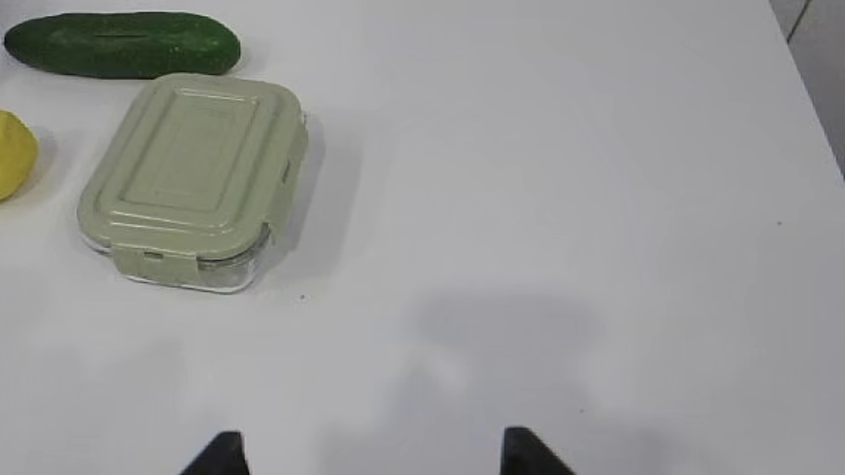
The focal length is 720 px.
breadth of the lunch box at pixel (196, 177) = 10.8 cm
